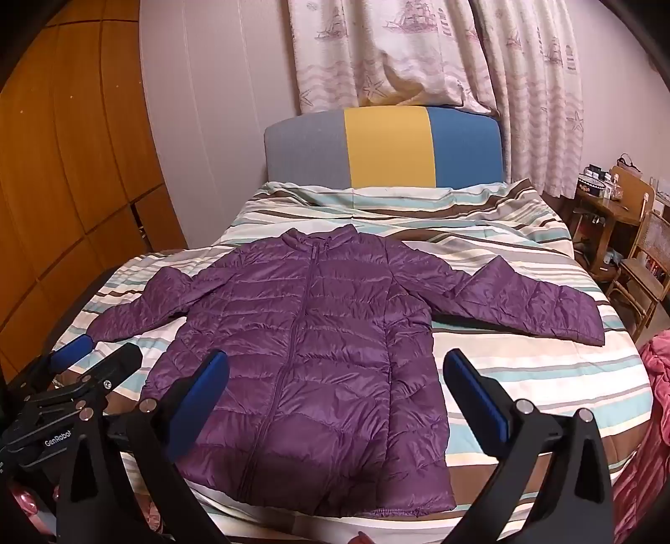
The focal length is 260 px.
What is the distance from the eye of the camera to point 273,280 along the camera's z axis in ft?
1.720

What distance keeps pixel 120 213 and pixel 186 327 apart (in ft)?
4.227

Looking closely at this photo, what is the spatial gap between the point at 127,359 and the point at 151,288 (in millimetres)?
504

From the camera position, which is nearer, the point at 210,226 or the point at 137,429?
the point at 137,429

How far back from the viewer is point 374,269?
20.25 inches

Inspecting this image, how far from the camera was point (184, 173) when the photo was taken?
1.448 metres

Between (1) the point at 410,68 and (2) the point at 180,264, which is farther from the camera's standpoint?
(1) the point at 410,68

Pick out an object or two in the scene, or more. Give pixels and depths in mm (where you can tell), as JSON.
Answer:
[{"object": "bed", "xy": [545, 377], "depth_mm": 272}, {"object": "wooden wardrobe", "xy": [76, 168]}, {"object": "pink cloth", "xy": [658, 377]}]

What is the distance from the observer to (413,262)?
0.508m

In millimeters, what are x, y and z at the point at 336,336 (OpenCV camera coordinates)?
(3, 83, 376)

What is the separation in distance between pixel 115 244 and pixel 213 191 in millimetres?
740

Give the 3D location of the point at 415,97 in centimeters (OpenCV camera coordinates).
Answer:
(37.8, -84.8, 93.5)

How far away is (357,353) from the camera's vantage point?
1.146ft

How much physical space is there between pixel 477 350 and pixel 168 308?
22.70 inches

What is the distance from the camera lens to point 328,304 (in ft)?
1.481

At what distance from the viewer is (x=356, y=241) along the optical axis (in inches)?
23.06

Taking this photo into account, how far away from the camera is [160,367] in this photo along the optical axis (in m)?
0.336
